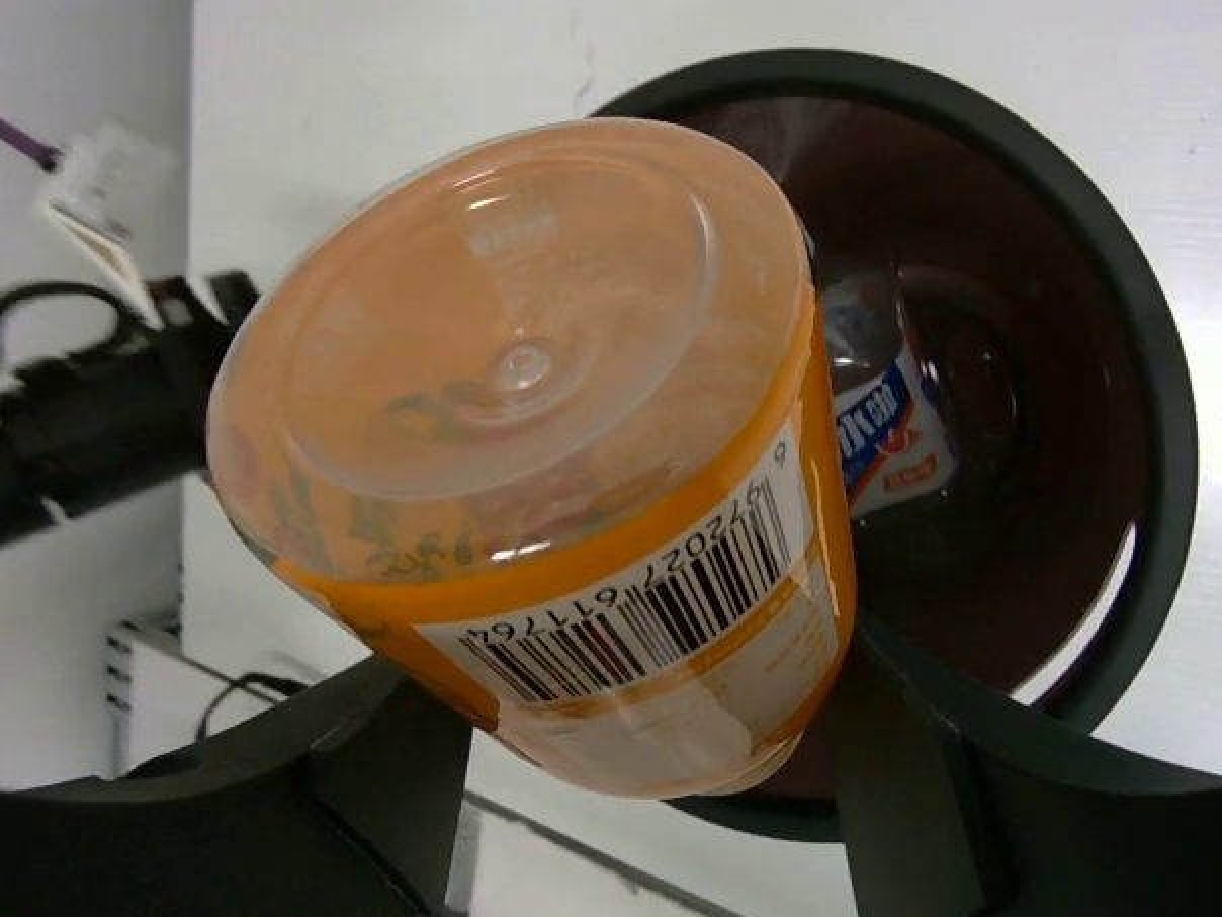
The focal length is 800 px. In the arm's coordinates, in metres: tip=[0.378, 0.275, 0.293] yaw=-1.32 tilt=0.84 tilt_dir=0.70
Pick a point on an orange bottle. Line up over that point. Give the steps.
Orange bottle: at (522, 434)
Going straight down, the gripper lands at: (902, 472)
Offset right in the image ≈ 0.016 m, after correcting for the viewing angle (in raw pixels, the point is left of the landing spot)
Offset up in the image ≈ 0.035 m
Image right, in the arm's axes = (cos(yaw), sin(yaw)) = (cos(-1.32), sin(-1.32)) = (0.248, -0.969)
Image up, in the arm's axes = (-sin(yaw), cos(yaw)) = (0.969, 0.248)
Move = offset right · image right + offset up · image up = 0.016 · (0.248, -0.969) + 0.035 · (0.969, 0.248) = (0.038, -0.007) m
New position = tip + move = (0.378, 0.275) + (0.038, -0.007) = (0.416, 0.268) m
Distance to move = √(0.038² + (-0.007)²) = 0.039 m
Lined up before moving (within 0.02 m)? 0.039 ≥ 0.02, so no
